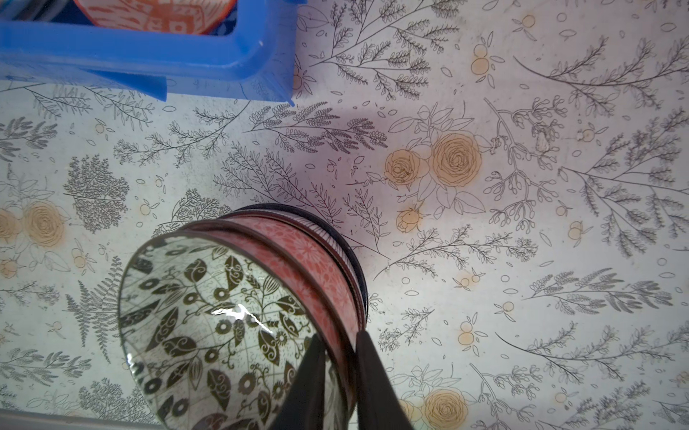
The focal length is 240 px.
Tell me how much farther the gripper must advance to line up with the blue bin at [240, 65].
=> 49 mm
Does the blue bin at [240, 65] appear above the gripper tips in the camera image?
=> Yes
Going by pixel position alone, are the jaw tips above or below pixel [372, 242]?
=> Below
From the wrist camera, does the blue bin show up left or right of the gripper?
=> Left
